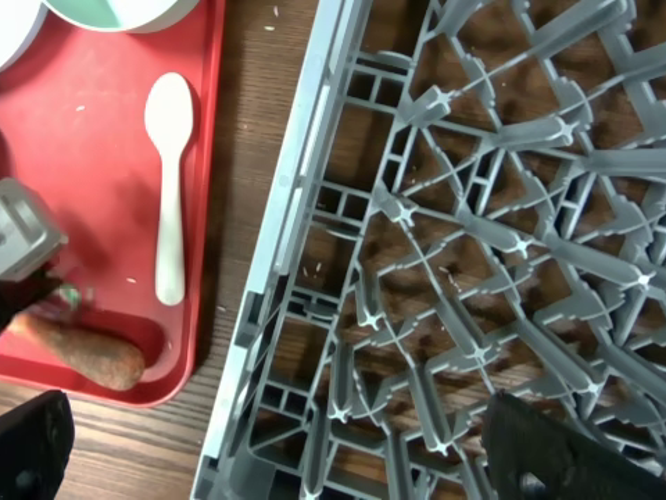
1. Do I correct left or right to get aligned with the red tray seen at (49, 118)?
Left.
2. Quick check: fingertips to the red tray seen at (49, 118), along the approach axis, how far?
25.8 cm.
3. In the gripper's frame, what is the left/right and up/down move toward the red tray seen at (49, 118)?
Left 16.6 cm / up 2.3 cm.
